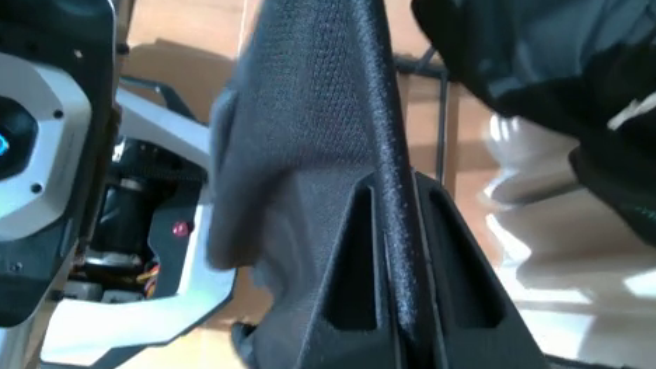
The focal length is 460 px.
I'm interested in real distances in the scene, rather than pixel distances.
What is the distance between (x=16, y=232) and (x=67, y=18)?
0.183 meters

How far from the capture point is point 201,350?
111.8cm

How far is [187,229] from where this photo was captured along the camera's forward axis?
3.066 ft

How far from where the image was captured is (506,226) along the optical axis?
1.246m

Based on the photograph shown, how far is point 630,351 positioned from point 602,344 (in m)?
0.074

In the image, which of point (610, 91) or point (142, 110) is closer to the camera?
point (610, 91)

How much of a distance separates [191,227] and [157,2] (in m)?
0.686

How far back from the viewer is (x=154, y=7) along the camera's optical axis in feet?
4.129

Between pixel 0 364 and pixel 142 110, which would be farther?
pixel 142 110

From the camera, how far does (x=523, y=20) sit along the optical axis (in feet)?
1.769

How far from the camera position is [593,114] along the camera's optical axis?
52.7cm

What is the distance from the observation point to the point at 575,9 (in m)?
0.479

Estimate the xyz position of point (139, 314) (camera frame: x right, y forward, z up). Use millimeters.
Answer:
(-363, 885, -253)

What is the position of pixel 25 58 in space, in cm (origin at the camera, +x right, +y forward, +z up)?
(-24.9, 39.4, 10.4)

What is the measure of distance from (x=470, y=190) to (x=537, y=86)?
33.34 inches

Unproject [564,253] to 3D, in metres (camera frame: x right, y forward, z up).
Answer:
(0.557, 1.017, -0.162)

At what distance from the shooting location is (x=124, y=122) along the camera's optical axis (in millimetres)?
951

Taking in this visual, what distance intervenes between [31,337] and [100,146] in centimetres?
16.8

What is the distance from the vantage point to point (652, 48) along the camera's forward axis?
0.424 m

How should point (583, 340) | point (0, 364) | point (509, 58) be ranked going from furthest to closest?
point (583, 340) → point (509, 58) → point (0, 364)

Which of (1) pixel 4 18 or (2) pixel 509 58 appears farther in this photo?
(2) pixel 509 58

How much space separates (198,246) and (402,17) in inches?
37.05

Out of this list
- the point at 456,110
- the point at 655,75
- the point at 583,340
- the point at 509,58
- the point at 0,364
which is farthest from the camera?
the point at 456,110
